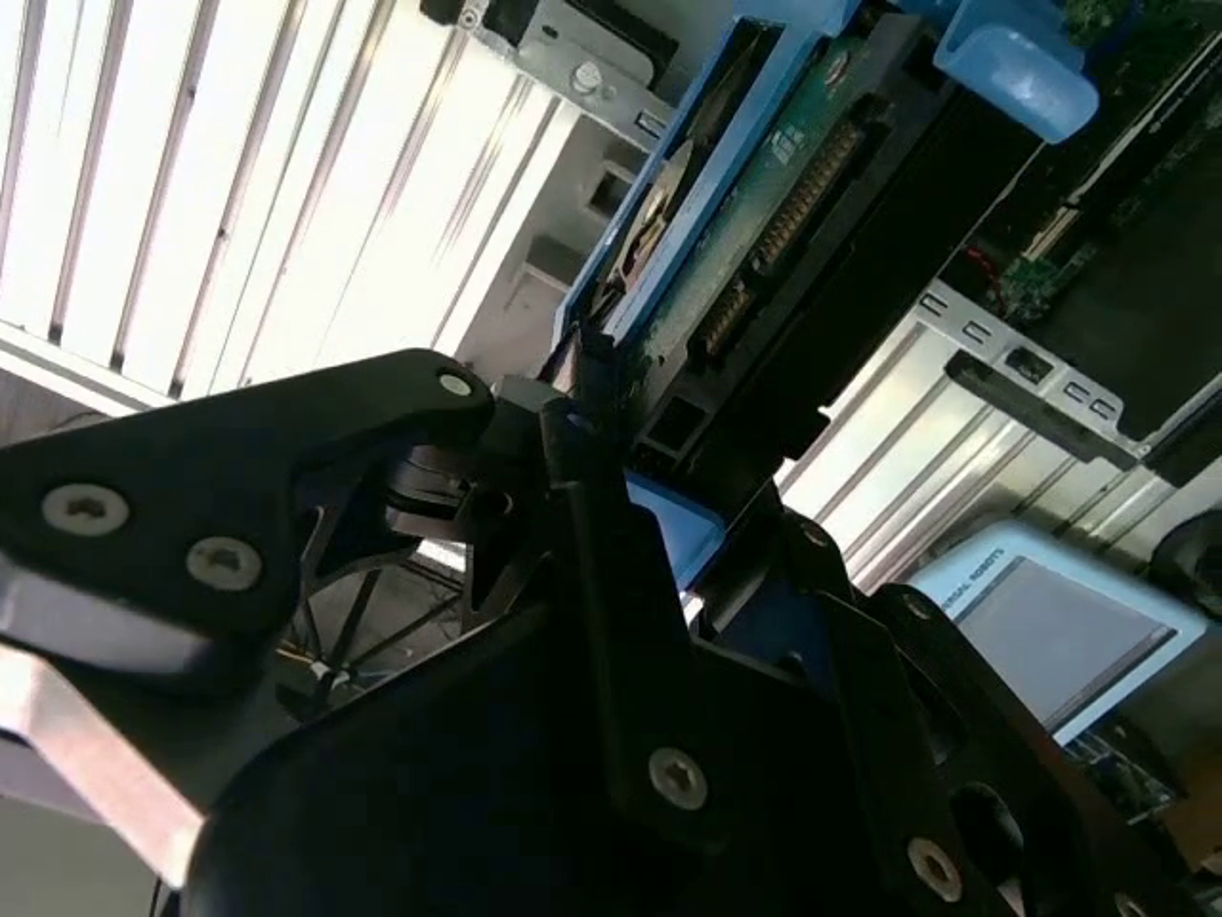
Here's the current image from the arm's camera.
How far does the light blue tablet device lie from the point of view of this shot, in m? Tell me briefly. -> It's about 0.575 m away.
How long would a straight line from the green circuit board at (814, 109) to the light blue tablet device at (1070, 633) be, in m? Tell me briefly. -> I get 0.591 m.
